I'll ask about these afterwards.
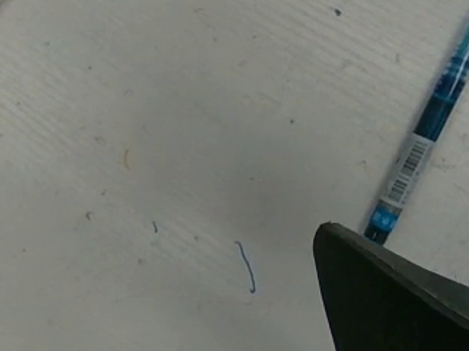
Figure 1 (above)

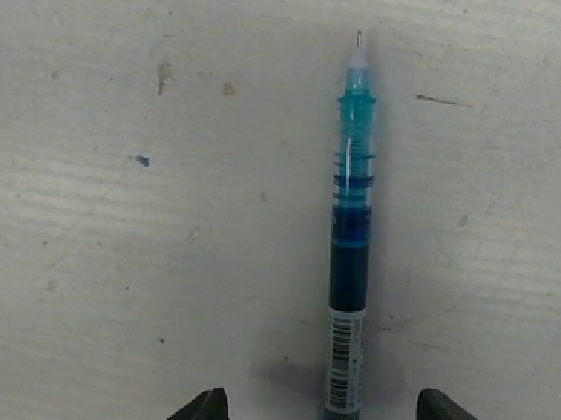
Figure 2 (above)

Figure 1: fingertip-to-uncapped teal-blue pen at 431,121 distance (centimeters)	13.4
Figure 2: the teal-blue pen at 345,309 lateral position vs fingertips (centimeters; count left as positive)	-0.6
